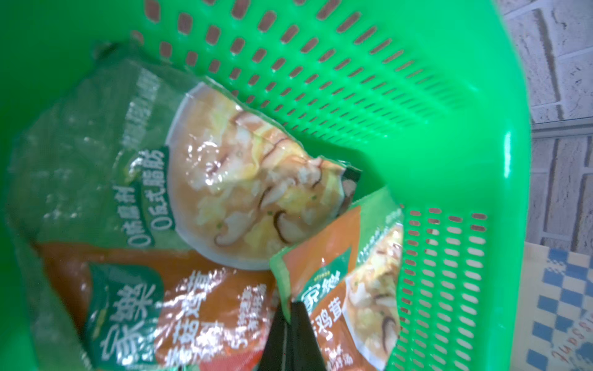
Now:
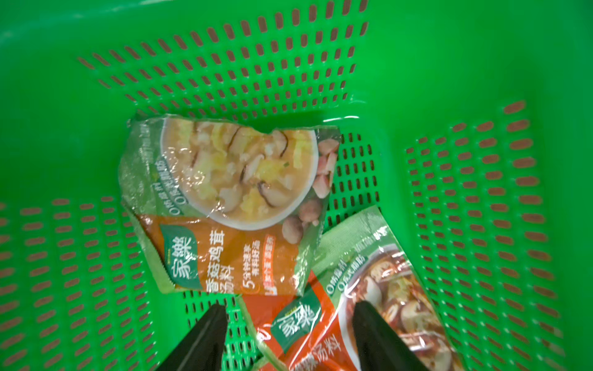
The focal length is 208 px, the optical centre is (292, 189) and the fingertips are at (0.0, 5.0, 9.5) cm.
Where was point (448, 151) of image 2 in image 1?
[420, 223]
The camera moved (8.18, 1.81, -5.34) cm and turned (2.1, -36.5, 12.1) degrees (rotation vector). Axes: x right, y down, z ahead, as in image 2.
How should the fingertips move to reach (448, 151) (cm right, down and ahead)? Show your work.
In image 1: (420, 223)
Lens distortion: small
Without the rotation = (420, 223) rotated by (-2.1, 36.5, -12.1) degrees = (831, 190)
Disparity in x = 831 − 448 = 383 px
Pixels from centre = 831 − 292 = 539 px
Depth = (focal length × move right − pixels from centre × move ahead) / disparity = (208 × 8.18 − 539 × (-5.34)) / 383 = (1701.44 − (-2878.26)) / 383 = 4579.7 / 383 = 12.0 cm
Right of the camera ≈ 9.1 cm
Down from the camera ≈ -2.0 cm
From the fingertips = (right, down, depth) − fingertips = (9.1, -2.0, 12.0) − (0.0, 5.0, 9.5) = (9.1, -7.0, 2.5) cm
Between the fingers? no
